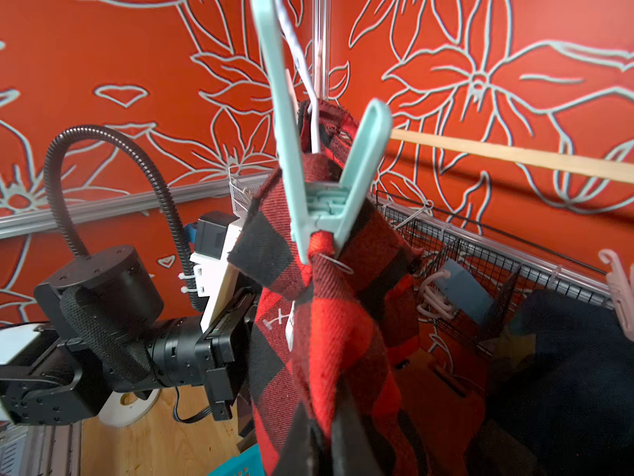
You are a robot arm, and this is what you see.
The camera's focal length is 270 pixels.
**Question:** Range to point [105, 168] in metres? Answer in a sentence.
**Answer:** The camera is 0.571 m from point [105, 168].

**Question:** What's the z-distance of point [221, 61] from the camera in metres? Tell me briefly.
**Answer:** Somewhere near 0.621 m.

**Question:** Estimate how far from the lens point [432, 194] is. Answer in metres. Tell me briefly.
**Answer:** Looks like 0.584 m.

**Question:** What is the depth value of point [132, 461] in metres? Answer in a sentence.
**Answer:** It's roughly 0.561 m from the lens.

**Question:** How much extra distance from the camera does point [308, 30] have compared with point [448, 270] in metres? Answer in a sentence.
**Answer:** The gap is 0.280 m.

